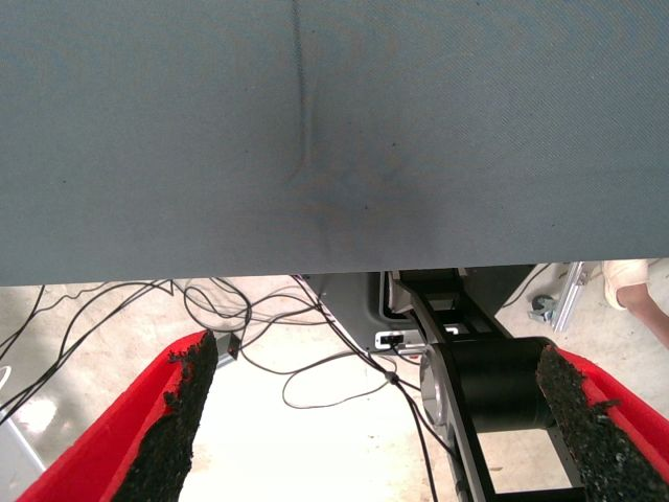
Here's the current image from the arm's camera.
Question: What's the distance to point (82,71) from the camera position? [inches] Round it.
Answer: 7 inches.

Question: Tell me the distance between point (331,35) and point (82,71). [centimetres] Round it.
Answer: 12 centimetres.

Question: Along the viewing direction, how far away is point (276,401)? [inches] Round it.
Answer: 62 inches.

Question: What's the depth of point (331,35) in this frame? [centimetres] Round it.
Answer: 18 centimetres.

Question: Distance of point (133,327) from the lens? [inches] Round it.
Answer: 53 inches.

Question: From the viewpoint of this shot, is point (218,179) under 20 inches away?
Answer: Yes.

